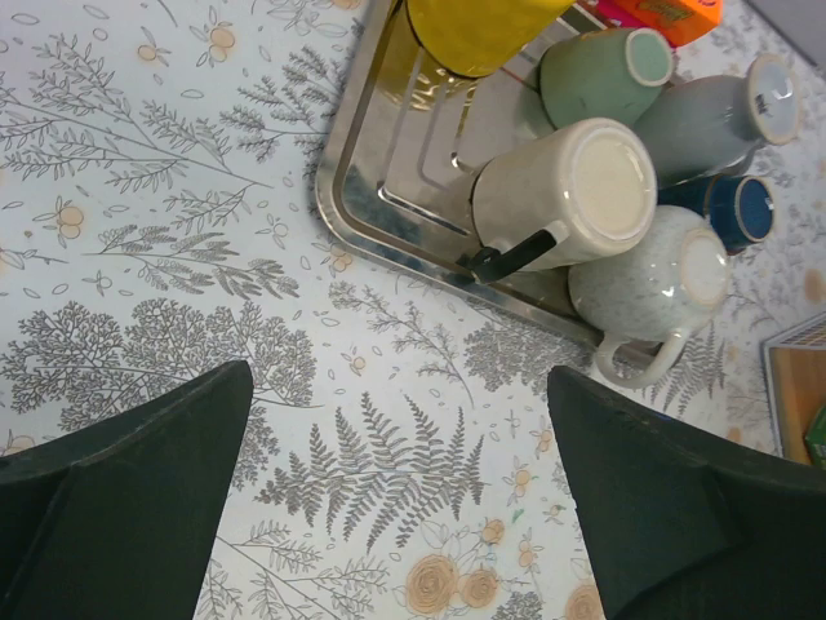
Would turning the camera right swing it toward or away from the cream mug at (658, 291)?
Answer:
toward
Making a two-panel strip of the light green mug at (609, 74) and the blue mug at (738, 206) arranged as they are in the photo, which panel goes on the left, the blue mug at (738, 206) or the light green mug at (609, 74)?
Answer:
the light green mug
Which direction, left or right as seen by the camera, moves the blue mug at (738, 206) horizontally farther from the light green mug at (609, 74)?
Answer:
right
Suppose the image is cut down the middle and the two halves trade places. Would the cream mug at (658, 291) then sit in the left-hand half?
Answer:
yes
